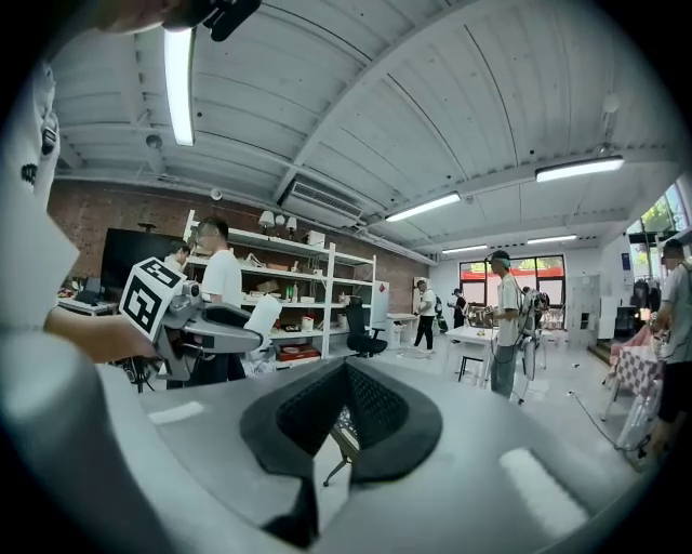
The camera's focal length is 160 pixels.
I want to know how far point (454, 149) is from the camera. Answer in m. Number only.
1.382
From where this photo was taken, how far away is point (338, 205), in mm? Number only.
2525
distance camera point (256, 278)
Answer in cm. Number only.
234.4
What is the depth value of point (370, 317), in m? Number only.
2.985
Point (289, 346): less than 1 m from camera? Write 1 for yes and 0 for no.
0
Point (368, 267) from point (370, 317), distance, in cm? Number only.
127.1
